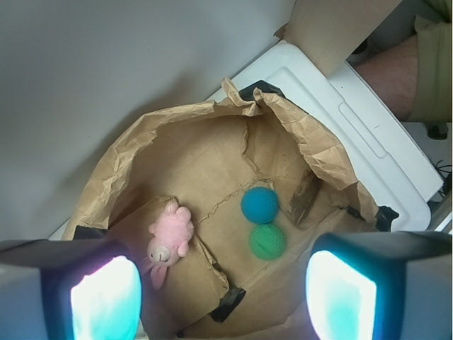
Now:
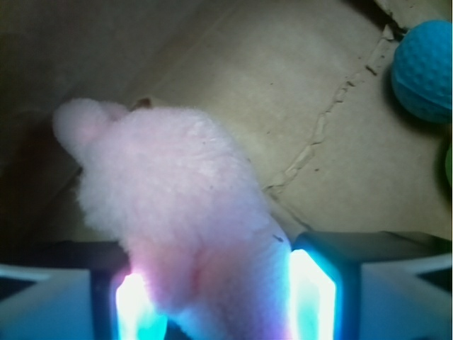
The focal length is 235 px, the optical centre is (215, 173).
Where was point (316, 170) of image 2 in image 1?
[208, 222]
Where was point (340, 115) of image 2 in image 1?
[223, 205]
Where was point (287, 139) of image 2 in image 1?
[202, 210]
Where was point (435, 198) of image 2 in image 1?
[246, 241]
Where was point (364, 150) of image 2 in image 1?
[227, 219]
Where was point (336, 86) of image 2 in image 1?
[226, 195]
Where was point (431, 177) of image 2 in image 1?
[248, 234]
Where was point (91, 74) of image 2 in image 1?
[146, 177]
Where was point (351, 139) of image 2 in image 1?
[223, 215]
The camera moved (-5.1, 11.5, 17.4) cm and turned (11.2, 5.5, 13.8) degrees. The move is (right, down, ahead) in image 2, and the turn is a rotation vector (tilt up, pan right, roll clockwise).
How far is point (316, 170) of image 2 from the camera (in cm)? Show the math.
In image 1: (208, 222)
Lens distortion: small
Without the rotation = (208, 222) rotated by (-11.2, -5.5, -13.8) degrees = (203, 276)
Parallax in x = 203 - 316 = -113 px
Pixels from centre = 203 - 215 = -12 px
Depth = (focal length * move right - pixels from centre * move ahead) / parallax = (235 * (-5.1) - (-12) * 17.4) / (-113) = (-1198.5 - (-208.8)) / (-113) = -989.7 / (-113) = 8.8 cm
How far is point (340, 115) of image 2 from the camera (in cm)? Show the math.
In image 1: (223, 205)
Lens distortion: small
Without the rotation = (223, 205) rotated by (-11.2, -5.5, -13.8) degrees = (214, 253)
Parallax in y = 253 - 115 = 138 px
Pixels from centre = 253 - 173 = 80 px
Depth = (focal length * move down - pixels from centre * move ahead) / parallax = (235 * 11.5 - 80 * 17.4) / 138 = (2702.5 - 1392) / 138 = 1310.5 / 138 = 9.5 cm
